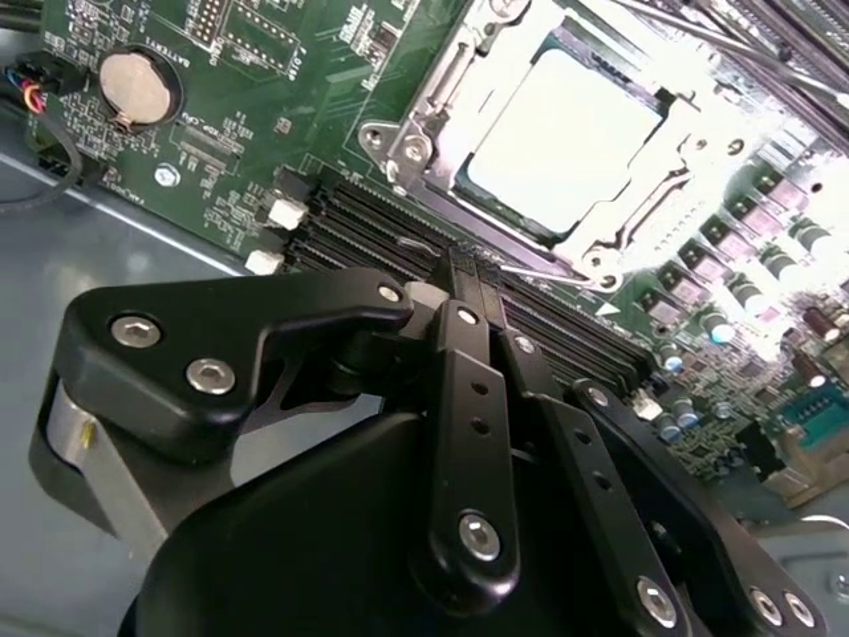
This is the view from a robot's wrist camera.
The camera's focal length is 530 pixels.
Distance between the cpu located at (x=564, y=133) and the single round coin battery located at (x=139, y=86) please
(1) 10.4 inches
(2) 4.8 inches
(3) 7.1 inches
2

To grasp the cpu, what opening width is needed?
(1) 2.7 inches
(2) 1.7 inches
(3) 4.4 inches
2

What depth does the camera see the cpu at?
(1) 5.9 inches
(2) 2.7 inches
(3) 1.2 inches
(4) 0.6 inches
1

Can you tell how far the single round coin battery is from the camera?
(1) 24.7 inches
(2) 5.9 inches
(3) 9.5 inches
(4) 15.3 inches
2

